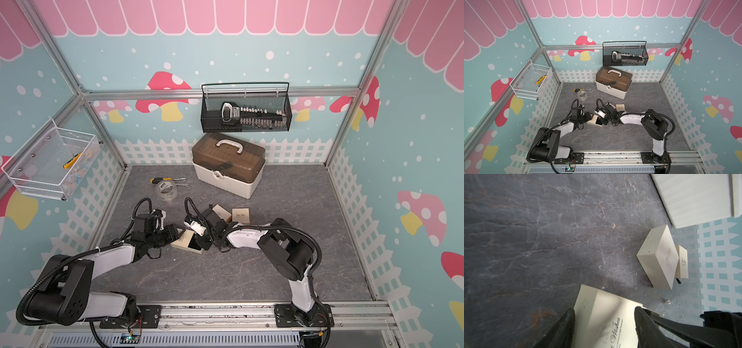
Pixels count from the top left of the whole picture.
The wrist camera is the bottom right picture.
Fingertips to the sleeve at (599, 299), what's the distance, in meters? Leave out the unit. 0.018
